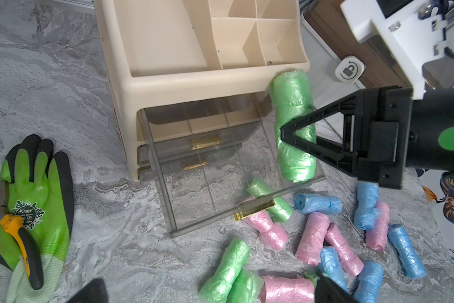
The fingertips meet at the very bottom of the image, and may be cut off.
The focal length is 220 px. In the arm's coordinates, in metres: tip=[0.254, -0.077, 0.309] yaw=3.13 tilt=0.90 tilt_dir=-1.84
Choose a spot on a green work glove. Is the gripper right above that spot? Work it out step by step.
Green work glove: pixel (37, 219)
Going straight down, the gripper lands at: (155, 271)
Gap right in the image ≈ -0.180 m
Gap up in the image ≈ 0.068 m
Image right, in the arm's axes = (cos(yaw), sin(yaw)) = (cos(3.13), sin(3.13)) = (-1.000, 0.012)
Image up, in the arm's axes = (-sin(yaw), cos(yaw)) = (-0.012, -1.000)
Move = gap right × image right + gap up × image up = -0.180 × (-1.000, 0.012) + 0.068 × (-0.012, -1.000) = (0.179, -0.070) m
Target = tip + move = (0.254, -0.077) + (0.179, -0.070) = (0.433, -0.147) m
Length of the move = √(0.179² + (-0.070)²) = 0.192 m
Lined up (within 0.02 m)? 0.192 ≥ 0.02, so no
